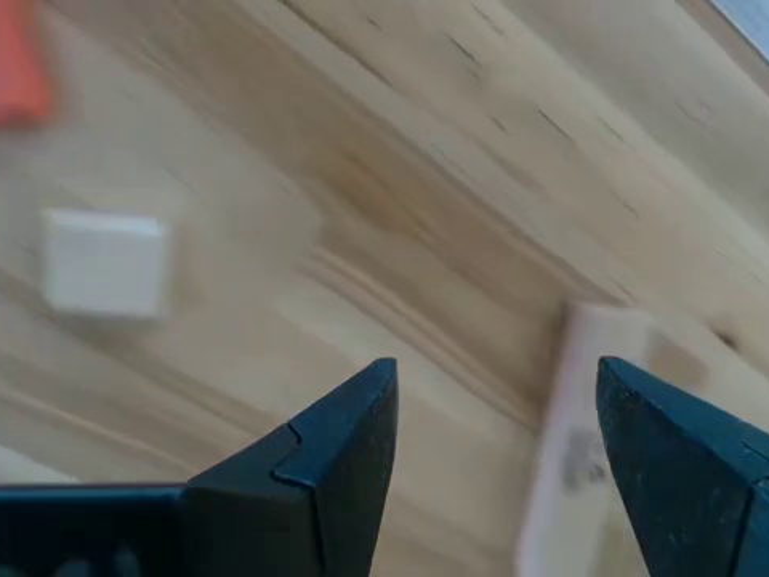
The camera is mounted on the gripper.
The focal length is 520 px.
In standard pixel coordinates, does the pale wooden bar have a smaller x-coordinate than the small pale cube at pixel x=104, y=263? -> no
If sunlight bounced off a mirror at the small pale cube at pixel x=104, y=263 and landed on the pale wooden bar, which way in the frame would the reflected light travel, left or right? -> right
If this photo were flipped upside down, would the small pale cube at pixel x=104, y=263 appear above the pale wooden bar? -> no
